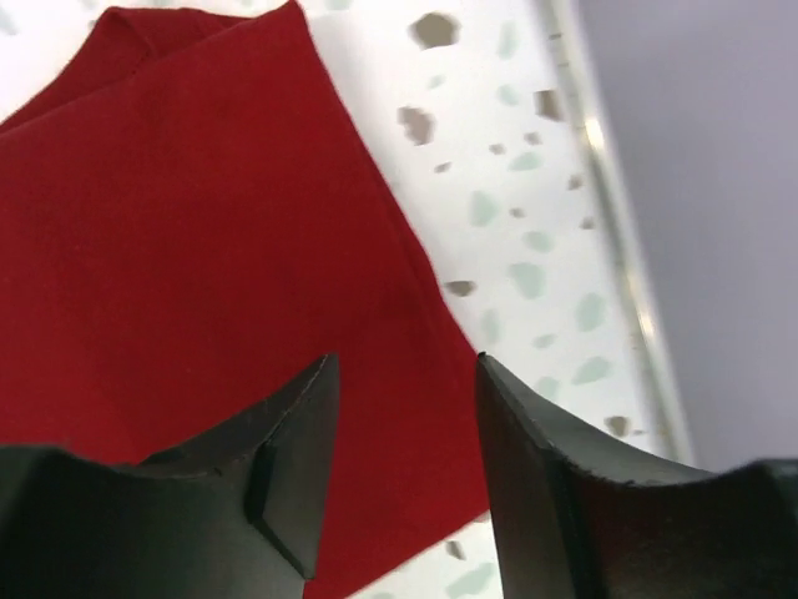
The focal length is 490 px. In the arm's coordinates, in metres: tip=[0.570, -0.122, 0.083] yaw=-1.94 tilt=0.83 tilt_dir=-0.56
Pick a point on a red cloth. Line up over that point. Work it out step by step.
Red cloth: at (206, 236)
Spot straight below the gripper: (377, 339)
Error right in the image ≈ -0.066 m
Error up in the image ≈ 0.042 m
Image right, in the arm's axes = (cos(yaw), sin(yaw)) = (cos(-1.94), sin(-1.94)) = (-0.361, -0.933)
Image up, in the arm's axes = (-sin(yaw), cos(yaw)) = (0.933, -0.361)
Move = error right × image right + error up × image up = -0.066 × (-0.361, -0.933) + 0.042 × (0.933, -0.361) = (0.063, 0.046) m
New position = tip + move = (0.570, -0.122) + (0.063, 0.046) = (0.633, -0.076) m
Distance to move = √(0.063² + 0.046²) = 0.078 m
Lined up to begin with (within 0.02 m)? 0.078 ≥ 0.02, so no
